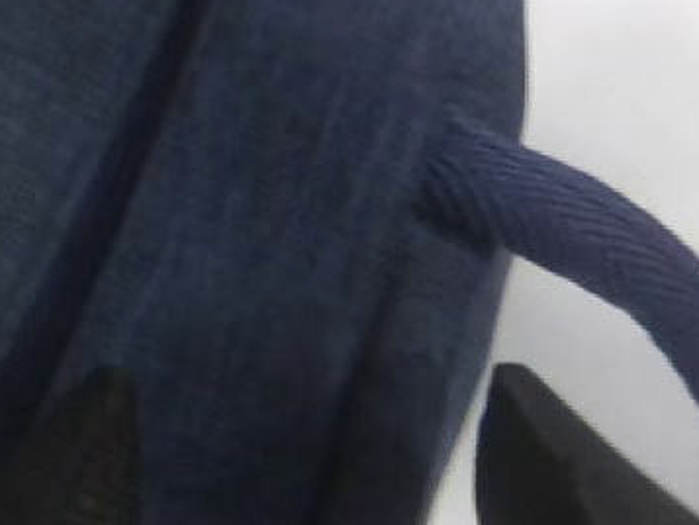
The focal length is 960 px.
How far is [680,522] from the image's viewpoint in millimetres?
88

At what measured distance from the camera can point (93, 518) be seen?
10.0cm

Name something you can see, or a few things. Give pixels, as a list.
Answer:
- loop handle [660,292]

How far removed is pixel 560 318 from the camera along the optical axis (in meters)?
0.26

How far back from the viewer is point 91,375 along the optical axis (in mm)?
108

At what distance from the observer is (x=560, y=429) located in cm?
10.2
